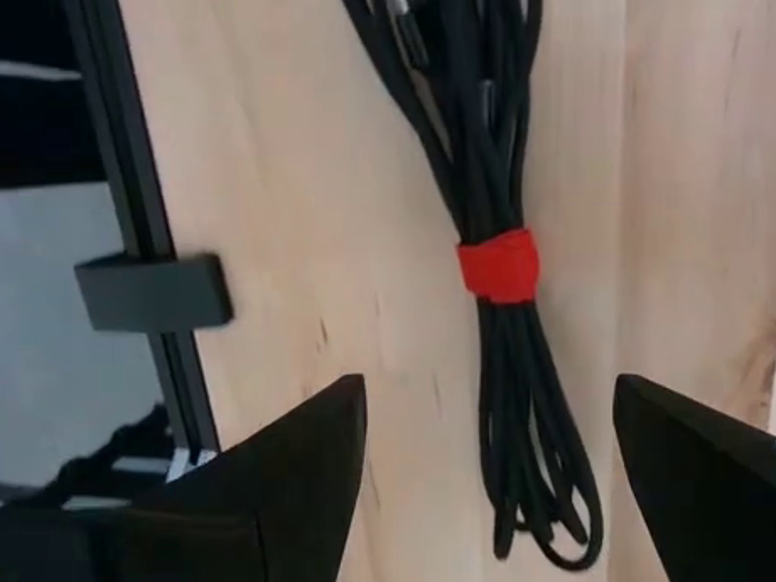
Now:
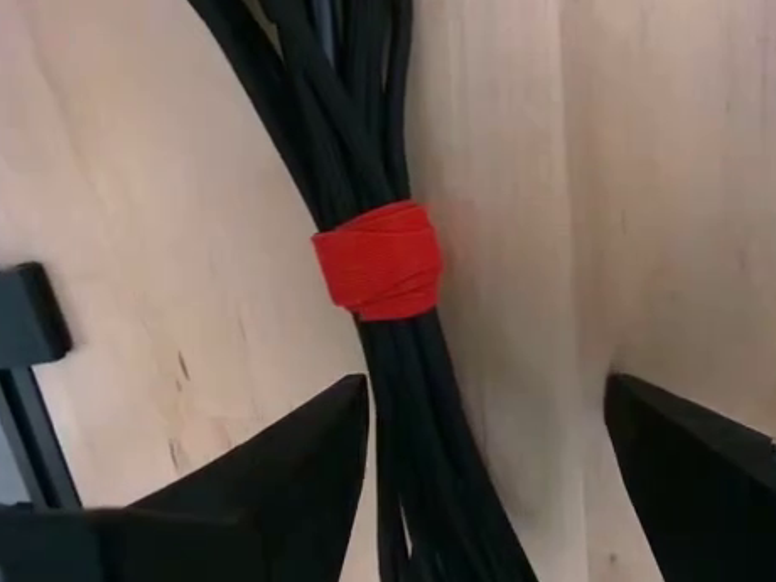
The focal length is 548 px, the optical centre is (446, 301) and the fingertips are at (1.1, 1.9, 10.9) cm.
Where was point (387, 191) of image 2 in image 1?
[511, 215]
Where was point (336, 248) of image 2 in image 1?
[475, 256]
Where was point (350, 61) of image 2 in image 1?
[500, 130]
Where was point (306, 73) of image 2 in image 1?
[474, 137]
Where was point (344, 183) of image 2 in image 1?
[489, 213]
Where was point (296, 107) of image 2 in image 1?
[463, 158]
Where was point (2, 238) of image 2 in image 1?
[186, 231]
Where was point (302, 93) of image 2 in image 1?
[469, 150]
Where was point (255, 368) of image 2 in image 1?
[384, 337]
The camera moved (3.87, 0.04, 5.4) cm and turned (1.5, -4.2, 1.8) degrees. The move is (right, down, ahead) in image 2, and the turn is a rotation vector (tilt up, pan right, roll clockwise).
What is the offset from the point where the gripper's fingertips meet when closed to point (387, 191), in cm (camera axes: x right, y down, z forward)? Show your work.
Match in image 1: (511, 215)
Lens distortion: small
With the camera's turn undone = (511, 215) rotated by (-1.5, 4.2, -1.8) degrees = (549, 226)
Disparity in x = 549 − 387 = 162 px
Pixels from centre = 549 − 446 = 103 px
Depth = (focal length × move right − pixels from centre × move ahead) / disparity = (548 × 3.87 − 103 × 5.4) / 162 = (2120.76 − 556.2) / 162 = 1564.56 / 162 = 9.7 cm
Right of the camera = (x − centre x) × depth / focal length = (387 − 446) × 9.7 / 548 = -1.0 cm
Down from the camera = (y − centre y) × depth / focal length = (191 − 301) × 9.7 / 548 = -1.9 cm
Offset = (right, down, depth) − fingertips = (-1.0, -1.9, 9.7) − (1.1, 1.9, 10.9) = (-2.1, -3.8, -1.2) cm
Between the fingers? no
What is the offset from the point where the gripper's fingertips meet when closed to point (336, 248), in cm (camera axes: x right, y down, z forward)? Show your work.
Match in image 1: (475, 256)
Lens distortion: small
With the camera's turn undone = (475, 256) rotated by (-1.5, 4.2, -1.8) degrees = (514, 269)
Disparity in x = 514 − 336 = 178 px
Pixels from centre = 514 − 446 = 68 px
Depth = (focal length × move right − pixels from centre × move ahead) / disparity = (548 × 3.87 − 68 × 5.4) / 178 = (2120.76 − 367.2) / 178 = 1753.56 / 178 = 9.9 cm
Right of the camera = (x − centre x) × depth / focal length = (336 − 446) × 9.9 / 548 = -2.0 cm
Down from the camera = (y − centre y) × depth / focal length = (248 − 301) × 9.9 / 548 = -1.0 cm
Offset = (right, down, depth) − fingertips = (-2.0, -1.0, 9.9) − (1.1, 1.9, 10.9) = (-3.1, -2.9, -1.0) cm
Between the fingers? no
